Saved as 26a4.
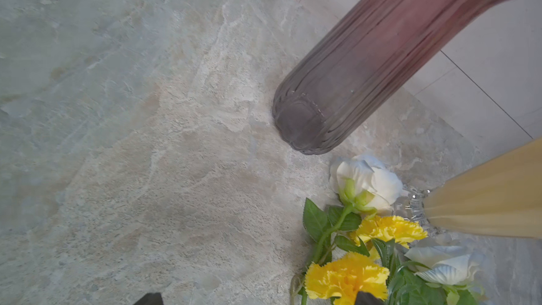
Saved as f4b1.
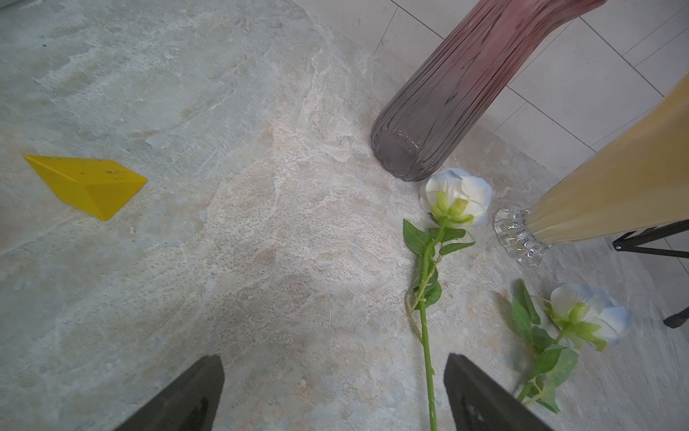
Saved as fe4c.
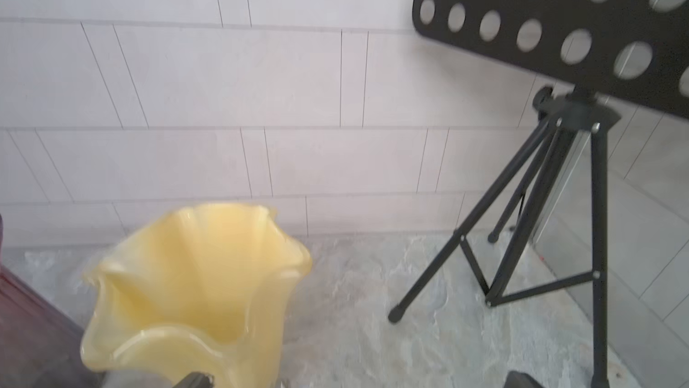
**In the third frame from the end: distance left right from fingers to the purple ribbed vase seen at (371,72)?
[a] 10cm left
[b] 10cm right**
b

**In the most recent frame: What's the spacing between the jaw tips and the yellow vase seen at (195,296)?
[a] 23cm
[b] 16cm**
a

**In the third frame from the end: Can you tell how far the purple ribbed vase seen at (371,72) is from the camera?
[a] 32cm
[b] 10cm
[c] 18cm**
c

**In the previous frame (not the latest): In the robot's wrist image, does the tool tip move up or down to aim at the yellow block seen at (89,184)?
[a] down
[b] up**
b

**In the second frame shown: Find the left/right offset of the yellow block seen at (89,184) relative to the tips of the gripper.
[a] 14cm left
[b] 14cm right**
a

